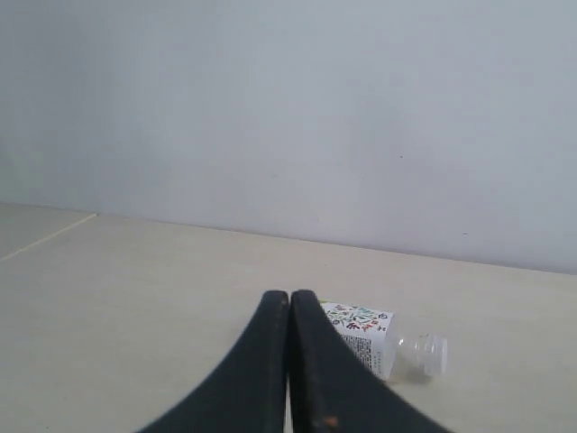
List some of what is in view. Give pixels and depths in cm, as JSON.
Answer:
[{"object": "bottle", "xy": [365, 336], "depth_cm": 47.2}]

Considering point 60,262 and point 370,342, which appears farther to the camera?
point 60,262

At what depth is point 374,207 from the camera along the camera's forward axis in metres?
0.739

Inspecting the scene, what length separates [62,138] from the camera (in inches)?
39.67

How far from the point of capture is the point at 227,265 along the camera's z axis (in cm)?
76.7

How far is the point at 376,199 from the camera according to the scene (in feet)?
2.399

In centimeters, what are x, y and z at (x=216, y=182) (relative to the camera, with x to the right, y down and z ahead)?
(-13.7, -3.2, 86.5)

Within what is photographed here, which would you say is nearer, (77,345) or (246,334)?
(246,334)

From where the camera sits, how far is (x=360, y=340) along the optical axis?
18.59 inches

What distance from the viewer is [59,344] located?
0.616 metres

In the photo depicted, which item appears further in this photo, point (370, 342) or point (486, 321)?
point (486, 321)

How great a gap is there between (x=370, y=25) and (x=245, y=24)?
199mm

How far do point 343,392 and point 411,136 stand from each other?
629 mm

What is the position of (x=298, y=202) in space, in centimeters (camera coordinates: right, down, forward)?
(2.2, 0.7, 80.0)

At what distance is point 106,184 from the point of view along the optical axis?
1010mm

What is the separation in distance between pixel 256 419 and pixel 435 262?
685 mm

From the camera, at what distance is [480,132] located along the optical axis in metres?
0.619

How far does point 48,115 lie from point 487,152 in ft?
2.949
